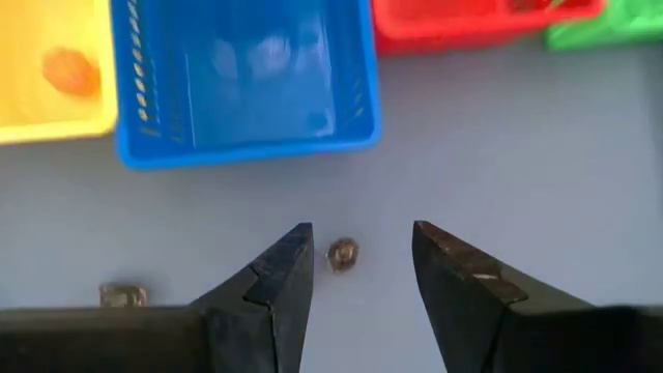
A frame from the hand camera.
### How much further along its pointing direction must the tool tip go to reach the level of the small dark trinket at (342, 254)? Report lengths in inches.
2.8

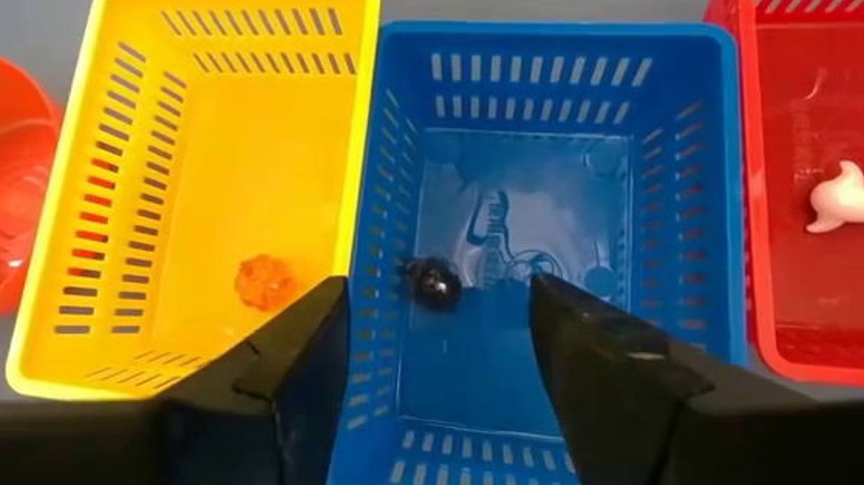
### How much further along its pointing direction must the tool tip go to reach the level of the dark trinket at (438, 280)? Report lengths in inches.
3.0

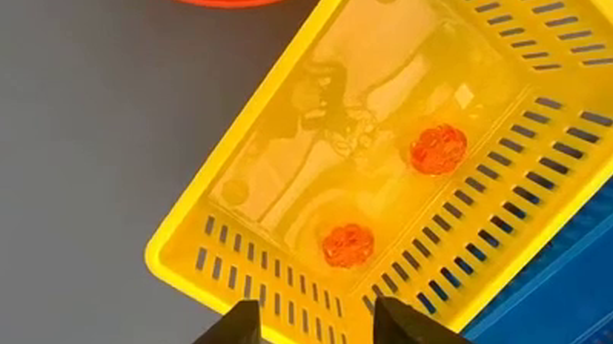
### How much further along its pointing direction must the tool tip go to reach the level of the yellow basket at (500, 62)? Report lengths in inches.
4.8

